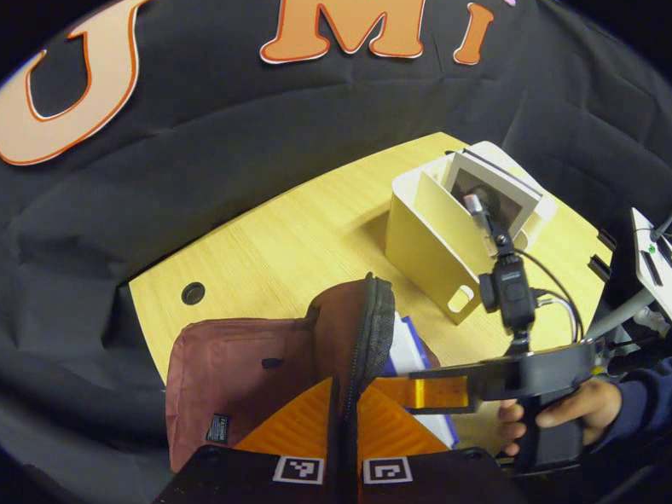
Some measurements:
The Euclidean distance from the surface at 250,77 to the surface at 180,153 measures 0.18 m.
In this image, the depth of the surface at 250,77 is roughly 0.32 m.
The z-distance from the camera to the surface at 180,153 is 0.37 m.
The surface at 296,433 lies at a distance from the surface at 336,172 of about 0.73 m.
Seen from the camera, the surface at 182,188 lies at a depth of 0.43 m.
